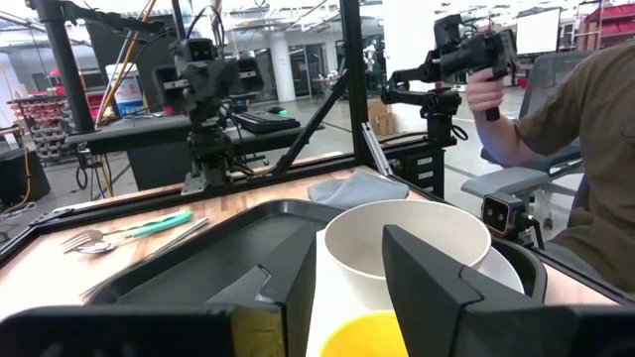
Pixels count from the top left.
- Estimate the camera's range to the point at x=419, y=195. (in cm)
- around 61.5 cm
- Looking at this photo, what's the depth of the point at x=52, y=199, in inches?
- around 135.2 in
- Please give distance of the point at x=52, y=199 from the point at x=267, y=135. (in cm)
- around 361.3 cm
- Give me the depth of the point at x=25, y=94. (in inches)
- around 156.1 in
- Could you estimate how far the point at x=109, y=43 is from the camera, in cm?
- around 197.4 cm
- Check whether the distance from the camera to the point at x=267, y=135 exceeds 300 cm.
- no
